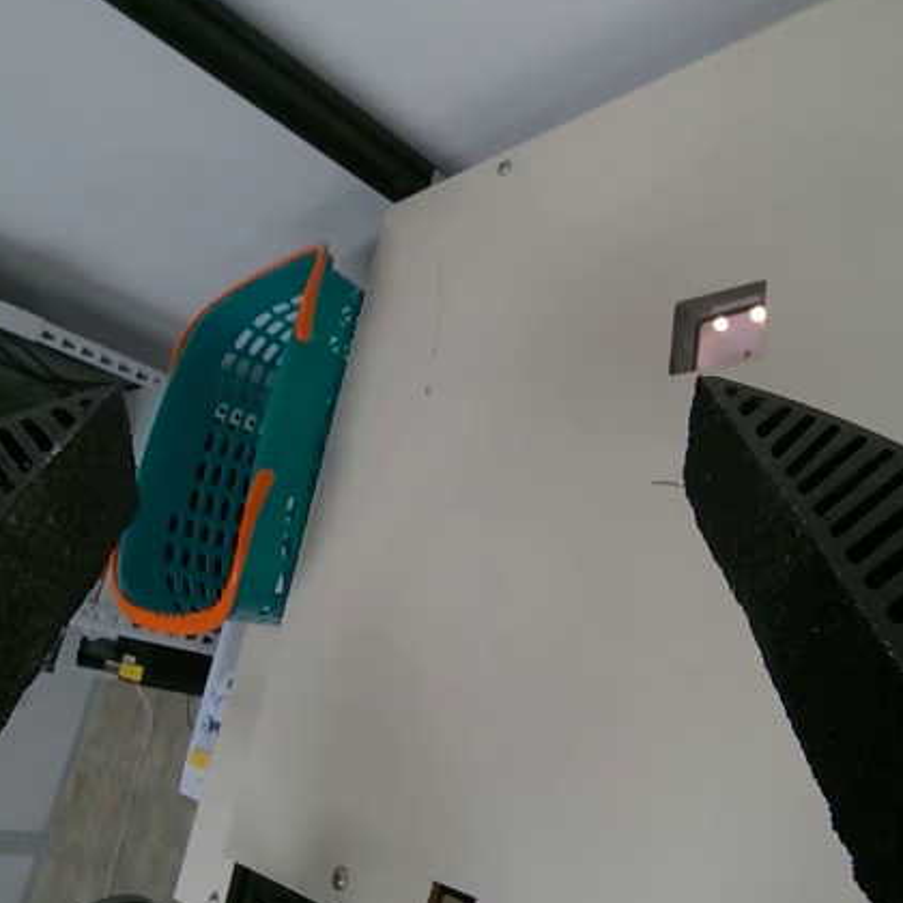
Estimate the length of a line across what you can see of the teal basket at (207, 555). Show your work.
Physical size ≈ 38.6 cm
Edges: (185, 635), (278, 266)
Size in the image = √((278 − 185)² + (635 − 266)²) = 381 px
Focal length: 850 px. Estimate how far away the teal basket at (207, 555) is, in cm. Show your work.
Distance from the camera = focal length × physical size ÷ size in the image = 850 × 38.6 ÷ 381 = 86.1 cm
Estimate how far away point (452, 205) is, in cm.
76.3
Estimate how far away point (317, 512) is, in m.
0.740
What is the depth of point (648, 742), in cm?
43.8
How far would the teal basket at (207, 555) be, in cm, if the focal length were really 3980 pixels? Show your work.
Distance from the camera = focal length × physical size ÷ size in the image = 3980 × 38.6 ÷ 381 = 403.2 cm
